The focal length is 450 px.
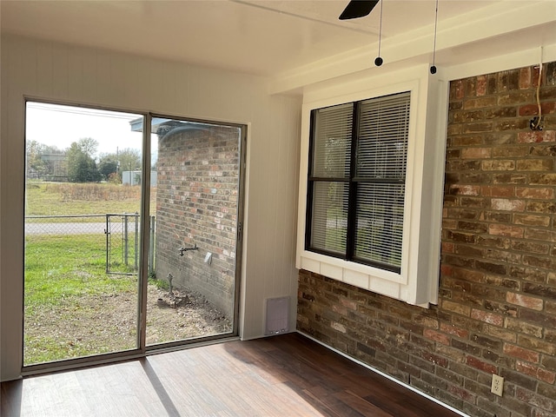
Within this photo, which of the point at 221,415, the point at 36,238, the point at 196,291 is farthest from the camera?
the point at 196,291

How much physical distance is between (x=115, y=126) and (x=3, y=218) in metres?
1.06

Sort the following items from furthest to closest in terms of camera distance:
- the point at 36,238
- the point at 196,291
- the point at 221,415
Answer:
the point at 196,291
the point at 36,238
the point at 221,415

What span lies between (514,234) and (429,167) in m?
0.68

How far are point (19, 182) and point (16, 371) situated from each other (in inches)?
53.5

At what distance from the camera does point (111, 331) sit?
373 cm

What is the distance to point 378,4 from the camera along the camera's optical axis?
2.41 metres

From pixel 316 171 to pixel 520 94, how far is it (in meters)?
1.76

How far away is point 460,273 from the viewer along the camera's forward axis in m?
3.00

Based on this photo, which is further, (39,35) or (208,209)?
(208,209)

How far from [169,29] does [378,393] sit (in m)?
2.87

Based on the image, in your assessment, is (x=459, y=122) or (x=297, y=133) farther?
(x=297, y=133)

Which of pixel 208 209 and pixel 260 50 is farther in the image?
pixel 208 209

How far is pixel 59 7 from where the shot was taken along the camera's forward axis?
263cm

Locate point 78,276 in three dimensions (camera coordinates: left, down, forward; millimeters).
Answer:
(1574, 538, 3586)

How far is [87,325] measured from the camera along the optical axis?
11.9ft

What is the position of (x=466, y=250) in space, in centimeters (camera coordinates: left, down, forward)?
(-123, 27, 296)

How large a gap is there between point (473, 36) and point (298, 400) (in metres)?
2.54

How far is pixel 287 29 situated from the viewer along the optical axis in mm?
2852

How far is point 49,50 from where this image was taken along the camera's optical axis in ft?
10.8

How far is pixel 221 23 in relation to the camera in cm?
276

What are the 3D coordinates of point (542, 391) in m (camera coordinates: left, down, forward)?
(-1.49, 1.03, 2.56)

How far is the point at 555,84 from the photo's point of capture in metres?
2.50
